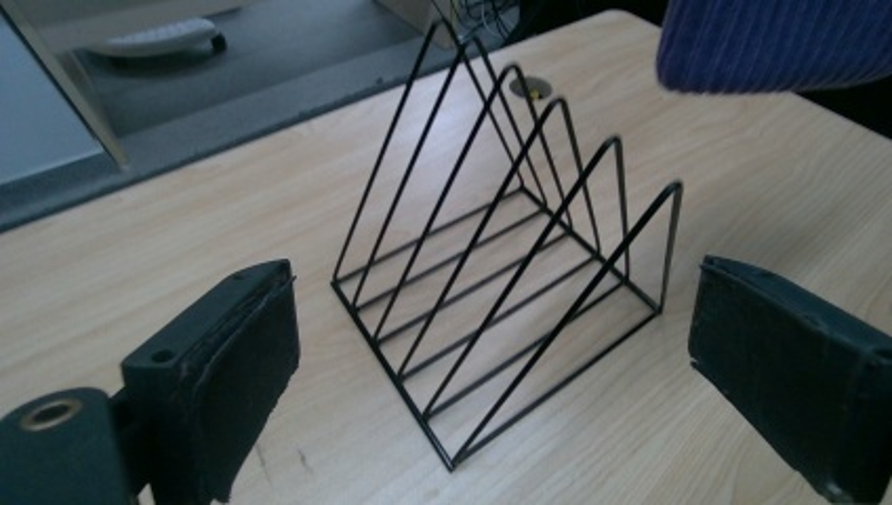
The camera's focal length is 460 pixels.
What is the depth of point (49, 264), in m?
0.352
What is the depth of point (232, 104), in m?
1.456
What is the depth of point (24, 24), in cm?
97.2
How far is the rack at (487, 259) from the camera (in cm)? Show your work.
True size ≈ 24.3 cm
Edges: (369, 185), (605, 355)
Size in pixels = √((605 - 369)² + (355 - 185)²) = 291 px
Distance = focal length · true size / size in pixels = 460 · 24.3 / 291 = 38.4 cm
